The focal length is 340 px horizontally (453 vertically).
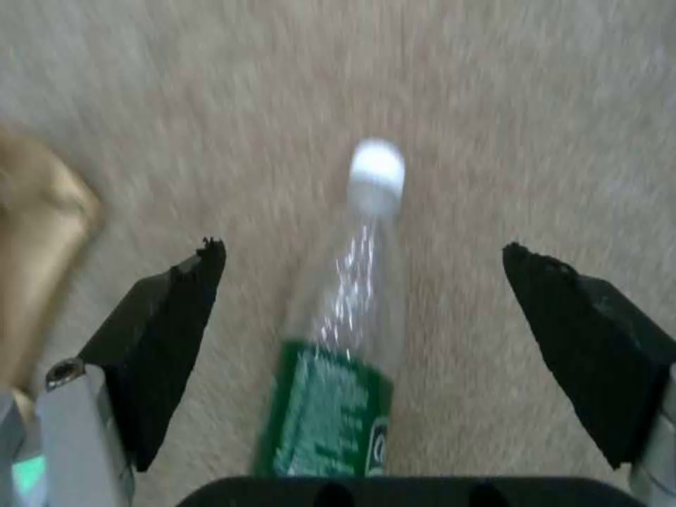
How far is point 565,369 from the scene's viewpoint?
9.4 centimetres

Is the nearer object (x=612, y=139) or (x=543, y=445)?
(x=543, y=445)

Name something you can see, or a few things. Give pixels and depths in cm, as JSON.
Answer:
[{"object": "bottle", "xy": [346, 351], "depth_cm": 15.0}]

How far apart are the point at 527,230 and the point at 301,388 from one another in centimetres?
17.2

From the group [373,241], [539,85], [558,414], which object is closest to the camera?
[373,241]

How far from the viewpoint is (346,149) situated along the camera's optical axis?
0.23 m

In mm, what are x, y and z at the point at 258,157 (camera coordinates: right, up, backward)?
(-53, 49, -228)

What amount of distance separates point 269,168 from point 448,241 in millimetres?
123

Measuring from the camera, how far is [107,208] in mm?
216

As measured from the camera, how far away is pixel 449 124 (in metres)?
0.24

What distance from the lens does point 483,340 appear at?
0.692ft

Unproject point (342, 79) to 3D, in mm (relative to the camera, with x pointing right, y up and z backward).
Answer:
(3, 94, -243)

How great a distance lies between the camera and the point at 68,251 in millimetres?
203

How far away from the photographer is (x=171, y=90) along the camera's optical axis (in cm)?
23.5

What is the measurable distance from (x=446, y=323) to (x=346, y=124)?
119mm

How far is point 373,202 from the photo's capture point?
0.18 meters

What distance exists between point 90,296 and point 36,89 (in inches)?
4.70
